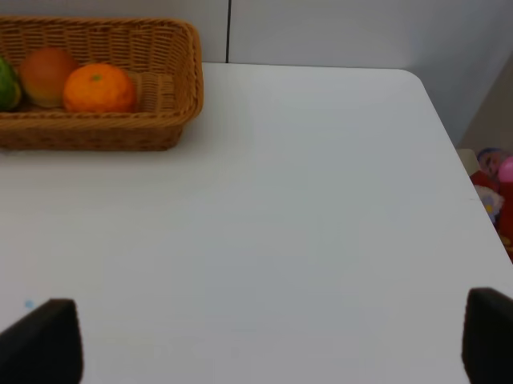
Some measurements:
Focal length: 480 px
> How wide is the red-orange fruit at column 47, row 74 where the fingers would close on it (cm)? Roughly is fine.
6 centimeters
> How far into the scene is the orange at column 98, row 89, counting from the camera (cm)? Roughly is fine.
50 centimeters
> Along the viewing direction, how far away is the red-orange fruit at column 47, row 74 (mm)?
522 millimeters
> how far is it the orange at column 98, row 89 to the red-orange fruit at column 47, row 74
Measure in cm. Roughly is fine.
7 centimeters
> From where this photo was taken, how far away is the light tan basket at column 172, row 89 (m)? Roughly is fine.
0.60 meters
